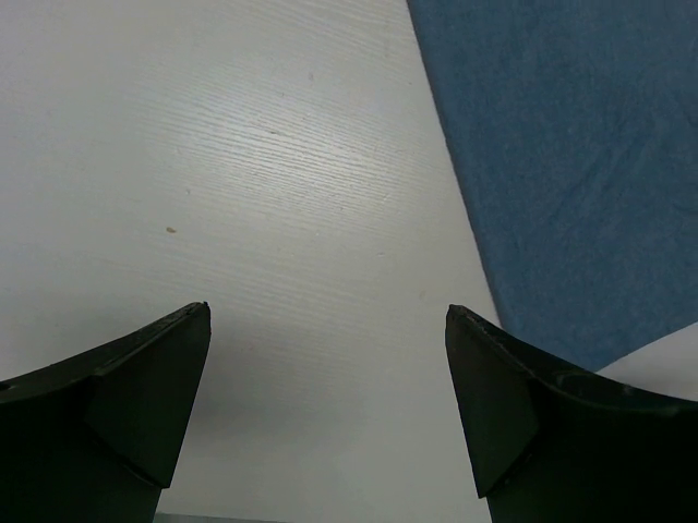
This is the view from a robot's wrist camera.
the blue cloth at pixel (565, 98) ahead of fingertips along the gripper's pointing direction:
27 cm
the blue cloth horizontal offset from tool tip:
Right 20 cm
